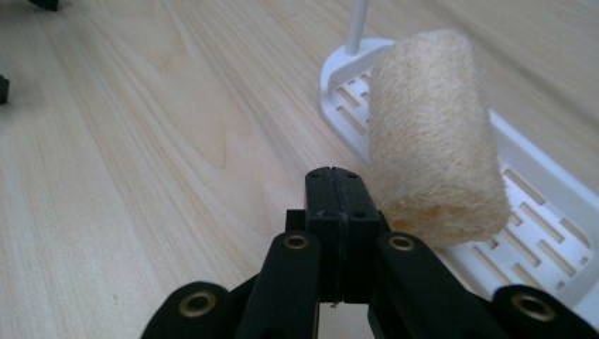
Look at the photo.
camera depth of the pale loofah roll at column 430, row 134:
10.9 centimetres
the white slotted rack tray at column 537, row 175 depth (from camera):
14.6 centimetres
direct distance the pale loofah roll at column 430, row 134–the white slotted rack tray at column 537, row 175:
7.9 centimetres
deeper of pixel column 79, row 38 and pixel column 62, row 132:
Pixel column 79, row 38
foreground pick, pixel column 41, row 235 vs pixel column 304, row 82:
Pixel column 41, row 235
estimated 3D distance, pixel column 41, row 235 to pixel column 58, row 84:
9.5 centimetres
